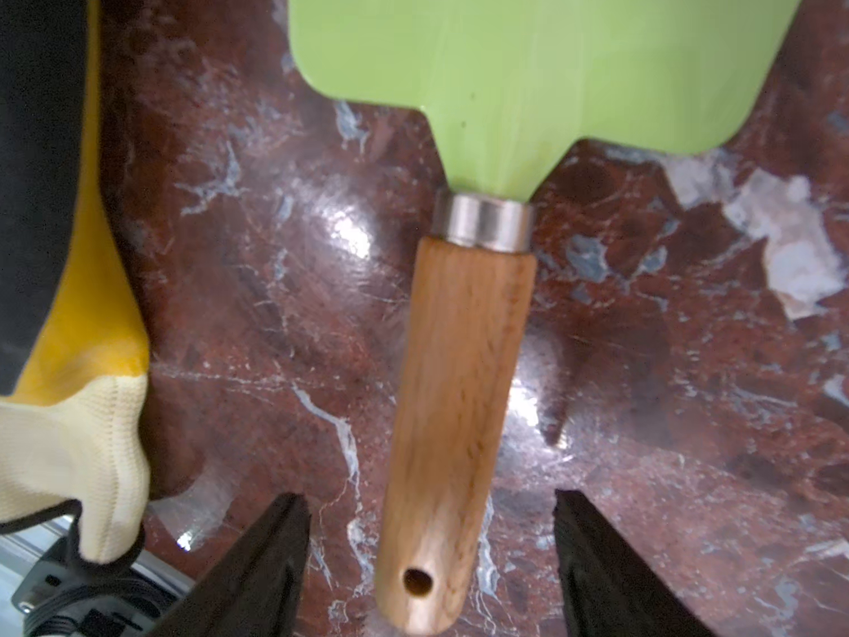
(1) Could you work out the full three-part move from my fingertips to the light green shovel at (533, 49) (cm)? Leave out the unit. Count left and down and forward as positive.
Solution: (-1.7, -9.4, 0.9)
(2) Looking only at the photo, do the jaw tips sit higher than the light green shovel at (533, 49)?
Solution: no
